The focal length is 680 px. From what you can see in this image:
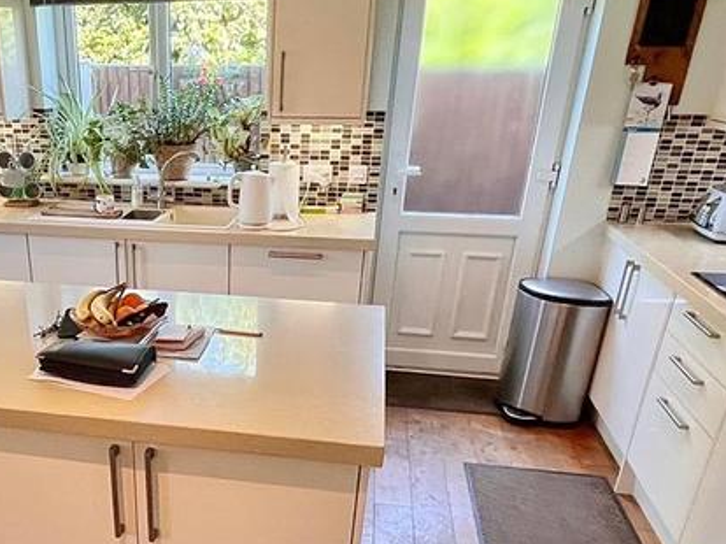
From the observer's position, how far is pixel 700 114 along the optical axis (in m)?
3.60

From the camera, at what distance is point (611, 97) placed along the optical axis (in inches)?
141

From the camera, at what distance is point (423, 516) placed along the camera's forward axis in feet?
8.45

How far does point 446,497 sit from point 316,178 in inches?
68.0

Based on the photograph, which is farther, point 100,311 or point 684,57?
point 684,57

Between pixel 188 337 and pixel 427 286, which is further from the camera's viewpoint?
pixel 427 286

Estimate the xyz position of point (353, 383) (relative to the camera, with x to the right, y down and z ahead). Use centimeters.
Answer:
(-4, 25, 150)

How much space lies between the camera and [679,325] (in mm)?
2628

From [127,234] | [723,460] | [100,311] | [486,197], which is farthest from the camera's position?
[486,197]

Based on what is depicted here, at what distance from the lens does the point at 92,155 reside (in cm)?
336

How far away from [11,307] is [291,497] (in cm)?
107

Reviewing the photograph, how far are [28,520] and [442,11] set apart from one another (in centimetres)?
302

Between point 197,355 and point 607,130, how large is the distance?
2.61 meters

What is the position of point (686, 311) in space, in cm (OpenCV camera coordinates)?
(101, 18, 260)

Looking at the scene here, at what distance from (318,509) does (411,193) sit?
2637 mm

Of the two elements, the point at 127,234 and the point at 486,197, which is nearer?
the point at 127,234

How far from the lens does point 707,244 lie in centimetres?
324

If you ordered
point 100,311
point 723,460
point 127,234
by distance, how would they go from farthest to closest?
point 127,234
point 723,460
point 100,311

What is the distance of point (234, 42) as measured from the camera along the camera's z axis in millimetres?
3558

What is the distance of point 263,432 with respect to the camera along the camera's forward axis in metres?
1.23

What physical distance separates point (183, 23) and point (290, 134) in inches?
29.4

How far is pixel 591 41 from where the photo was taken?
3.60 m

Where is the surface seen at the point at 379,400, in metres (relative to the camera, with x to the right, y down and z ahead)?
(0.02, 0.27, 1.41)
